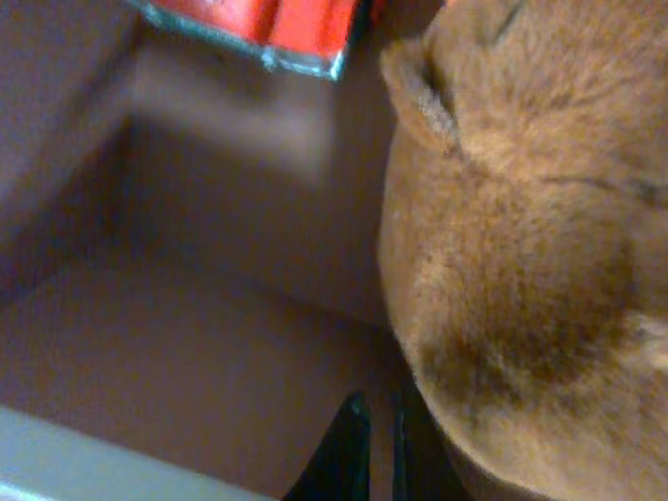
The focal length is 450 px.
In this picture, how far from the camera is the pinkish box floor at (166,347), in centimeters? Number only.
13.2
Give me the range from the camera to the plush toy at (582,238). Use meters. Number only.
0.073
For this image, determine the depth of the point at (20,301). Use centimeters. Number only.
13.2
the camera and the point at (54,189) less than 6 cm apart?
No
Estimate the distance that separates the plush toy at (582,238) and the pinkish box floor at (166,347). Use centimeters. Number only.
11.1
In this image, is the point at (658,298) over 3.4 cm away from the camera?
Yes
